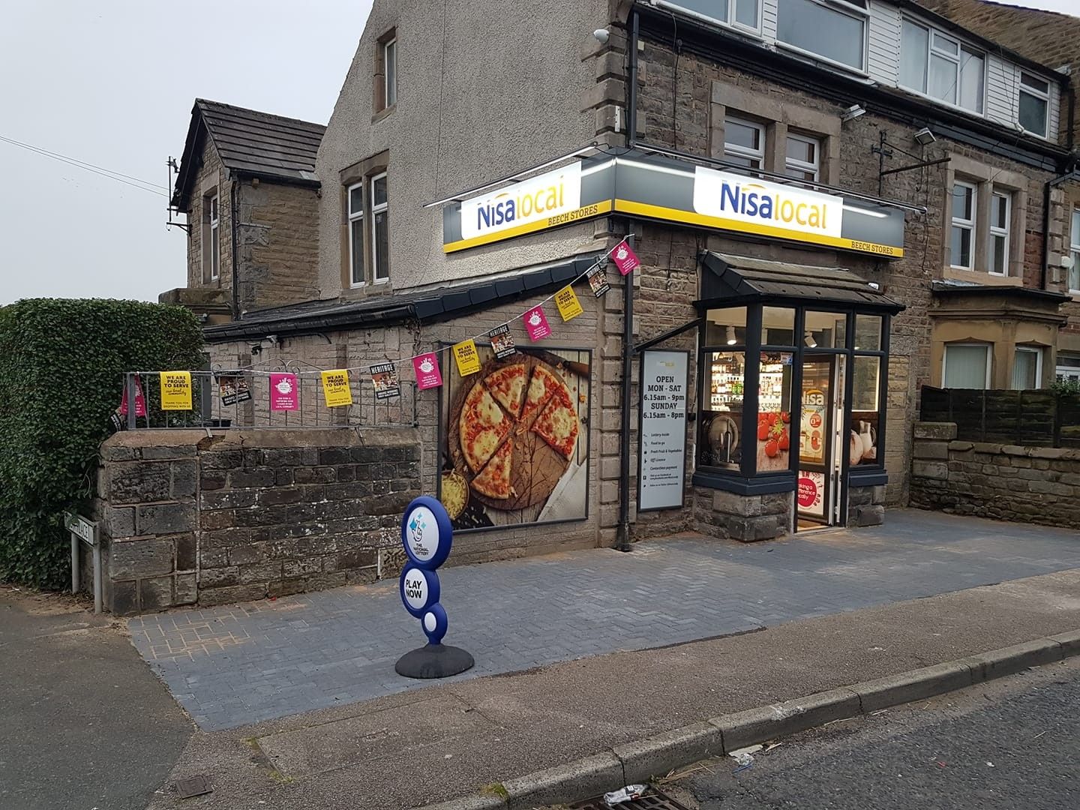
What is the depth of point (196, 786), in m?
4.008
